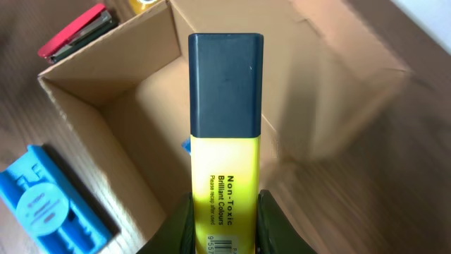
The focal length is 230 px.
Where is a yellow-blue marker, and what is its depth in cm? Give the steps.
Pixel: (226, 53)
Opposite edges: (191, 143), (258, 143)
Size in the image = 258 − 191 = 67 px
Physical size ≈ 2.2 cm
Distance = focal length × physical size ÷ size in the image = 230 × 2.2 ÷ 67 = 7.6 cm
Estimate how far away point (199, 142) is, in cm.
7.5
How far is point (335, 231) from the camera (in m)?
0.270
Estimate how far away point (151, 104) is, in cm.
28.7
